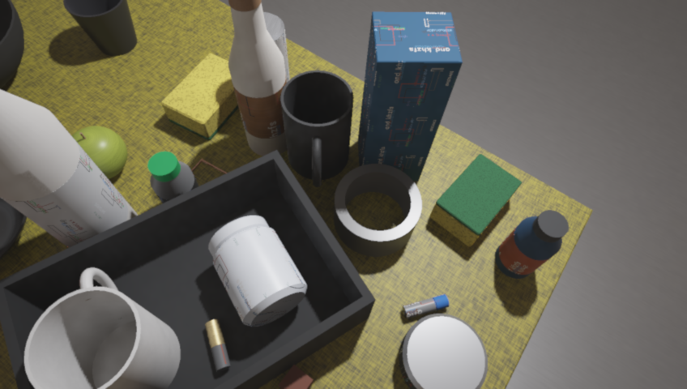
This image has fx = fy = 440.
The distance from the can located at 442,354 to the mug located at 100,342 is 34.8 cm.
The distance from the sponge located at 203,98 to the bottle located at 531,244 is 43.3 cm.
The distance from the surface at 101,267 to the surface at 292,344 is 23.3 cm.
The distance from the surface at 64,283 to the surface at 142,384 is 15.4 cm.
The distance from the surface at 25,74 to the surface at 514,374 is 120.2 cm.
